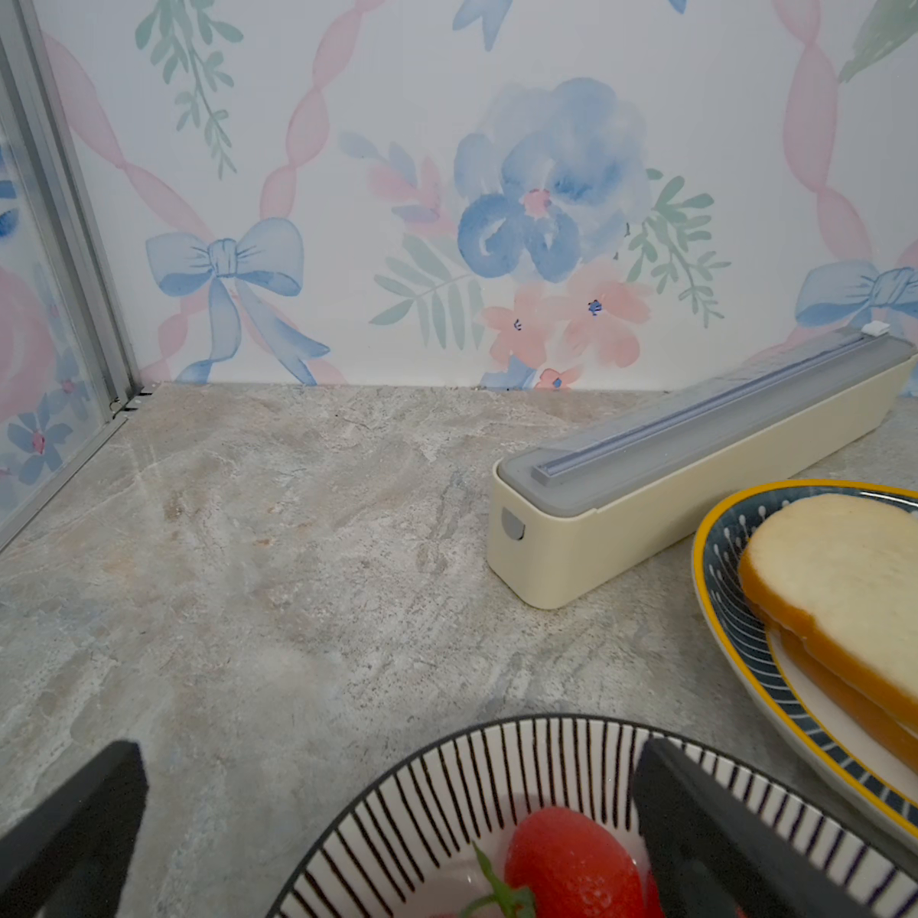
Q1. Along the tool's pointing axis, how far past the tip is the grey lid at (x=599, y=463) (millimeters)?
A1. ~168 mm

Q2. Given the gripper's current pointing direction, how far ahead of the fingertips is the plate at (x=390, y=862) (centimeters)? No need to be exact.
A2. ~3 cm

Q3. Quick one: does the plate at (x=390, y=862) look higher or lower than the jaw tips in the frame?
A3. Lower

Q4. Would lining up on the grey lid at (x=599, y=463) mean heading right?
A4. Yes

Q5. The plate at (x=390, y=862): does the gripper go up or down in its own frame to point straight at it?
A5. Down

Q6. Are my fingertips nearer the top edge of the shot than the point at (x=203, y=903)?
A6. Yes

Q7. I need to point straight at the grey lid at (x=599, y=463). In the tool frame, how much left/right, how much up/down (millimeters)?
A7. Right: 104 mm, then down: 27 mm

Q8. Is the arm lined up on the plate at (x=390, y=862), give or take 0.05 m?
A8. No

